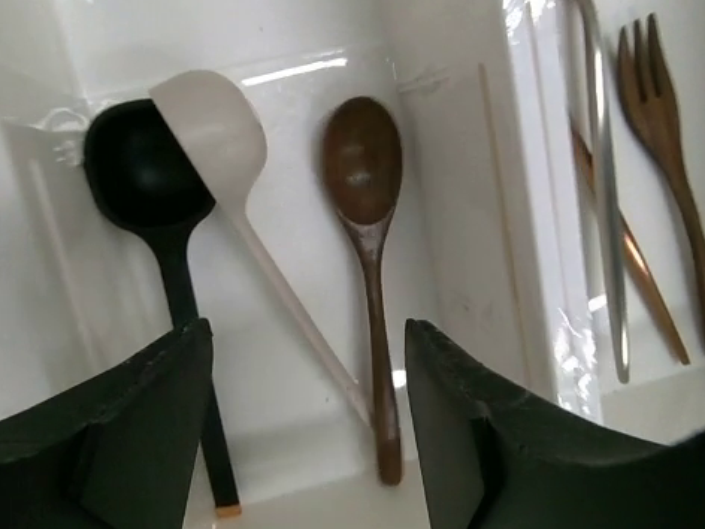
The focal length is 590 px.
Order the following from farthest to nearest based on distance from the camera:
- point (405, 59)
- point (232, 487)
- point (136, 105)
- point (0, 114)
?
point (232, 487) > point (405, 59) > point (136, 105) > point (0, 114)

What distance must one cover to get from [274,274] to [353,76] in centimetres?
8.4

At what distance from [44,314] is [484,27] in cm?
13.9

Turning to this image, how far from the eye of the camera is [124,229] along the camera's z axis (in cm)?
20.0

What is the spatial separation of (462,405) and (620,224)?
0.658ft

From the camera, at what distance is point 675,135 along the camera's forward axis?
0.847 feet

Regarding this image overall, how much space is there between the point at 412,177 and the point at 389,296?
2.02 inches

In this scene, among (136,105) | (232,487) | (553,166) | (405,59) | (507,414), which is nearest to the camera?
(507,414)

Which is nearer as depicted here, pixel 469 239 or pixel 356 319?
pixel 469 239

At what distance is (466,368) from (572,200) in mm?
77

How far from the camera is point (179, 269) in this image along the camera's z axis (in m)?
0.21

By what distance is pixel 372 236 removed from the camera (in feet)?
0.77

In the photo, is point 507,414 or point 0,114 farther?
point 0,114

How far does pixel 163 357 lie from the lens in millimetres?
113

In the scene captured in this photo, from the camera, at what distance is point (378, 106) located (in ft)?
0.73

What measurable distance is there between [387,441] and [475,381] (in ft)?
0.54

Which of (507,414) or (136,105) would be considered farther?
(136,105)

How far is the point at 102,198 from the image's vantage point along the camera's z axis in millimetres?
194

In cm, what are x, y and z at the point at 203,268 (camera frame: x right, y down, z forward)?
(-6.0, 0.1, 23.3)

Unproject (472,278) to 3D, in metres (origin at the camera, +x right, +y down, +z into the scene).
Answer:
(0.044, 0.005, 0.218)

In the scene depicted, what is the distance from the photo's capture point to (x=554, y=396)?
17.5 centimetres

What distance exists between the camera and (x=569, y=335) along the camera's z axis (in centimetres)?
16.9

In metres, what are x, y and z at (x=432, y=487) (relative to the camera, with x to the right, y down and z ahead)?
(0.016, 0.044, 0.115)
